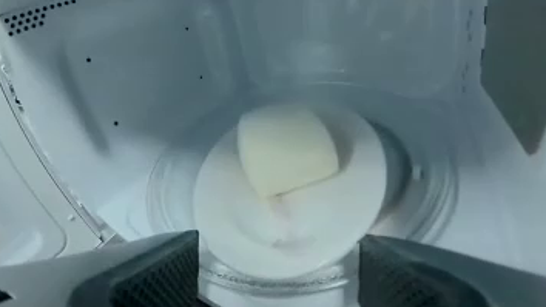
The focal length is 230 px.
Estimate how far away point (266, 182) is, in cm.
13.8
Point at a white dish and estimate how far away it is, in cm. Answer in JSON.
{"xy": [290, 221], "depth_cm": 12.5}
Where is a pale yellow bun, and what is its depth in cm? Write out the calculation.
Position in the image: (287, 147)
Edge pixels: (240, 162), (330, 132)
Apparent span = sqrt((330 - 240)^2 + (162 - 132)^2) = 95 px
True span ≈ 5.8 cm
Distance from the camera = focal length * true span / apparent span = 230 * 5.8 / 95 = 14.0 cm
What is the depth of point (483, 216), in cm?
10.5
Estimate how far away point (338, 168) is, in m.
0.141
